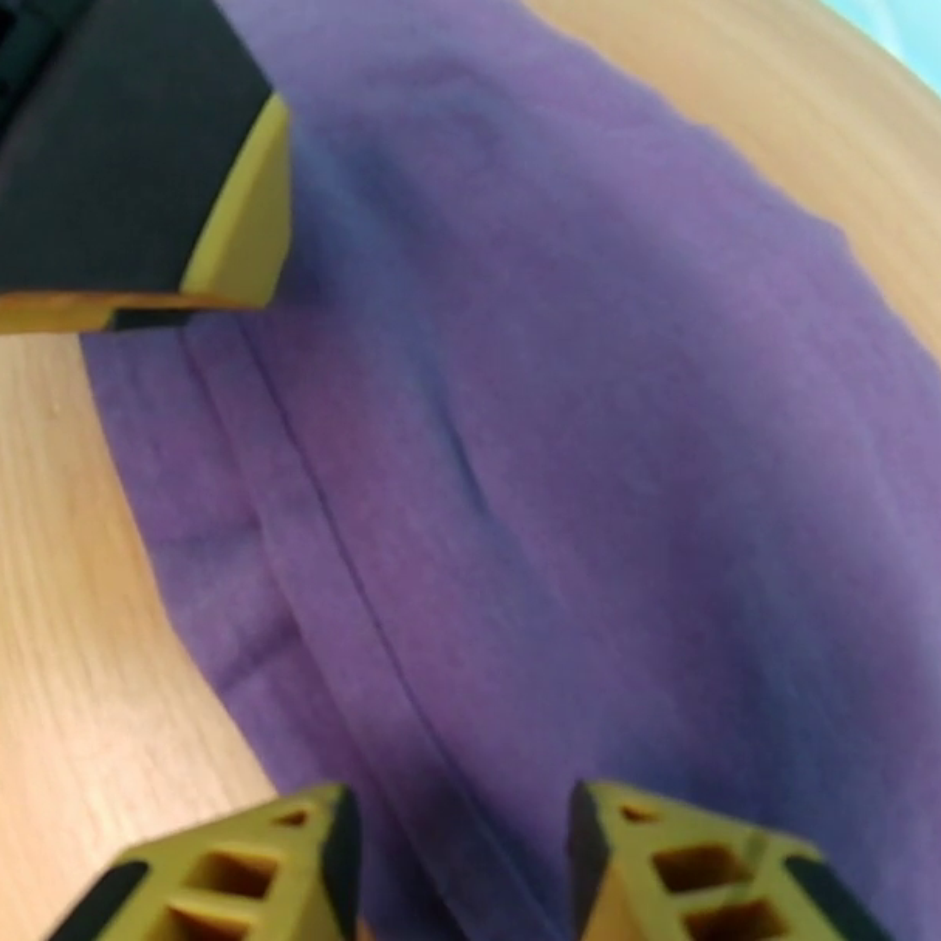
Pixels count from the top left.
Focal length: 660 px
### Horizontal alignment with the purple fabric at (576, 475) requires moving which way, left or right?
Right, judging by the image.

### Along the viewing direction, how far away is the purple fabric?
Maybe 154 mm.

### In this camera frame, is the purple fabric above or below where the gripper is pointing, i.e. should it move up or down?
That's a move up.

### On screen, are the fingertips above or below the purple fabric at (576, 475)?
In the picture, the fingertips are below the purple fabric at (576, 475).

